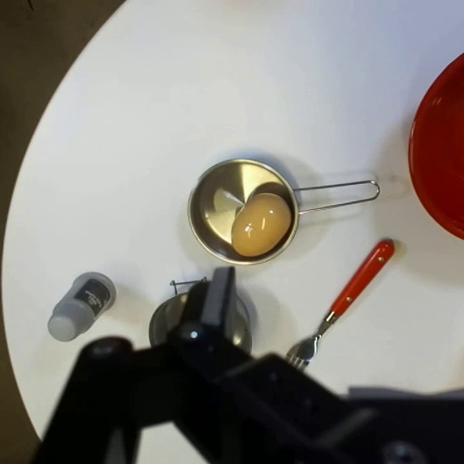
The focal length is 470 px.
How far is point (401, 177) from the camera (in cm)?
41.7
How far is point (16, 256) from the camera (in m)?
0.492
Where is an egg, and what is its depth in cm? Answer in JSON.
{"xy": [263, 220], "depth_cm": 40.7}
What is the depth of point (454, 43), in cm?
37.8
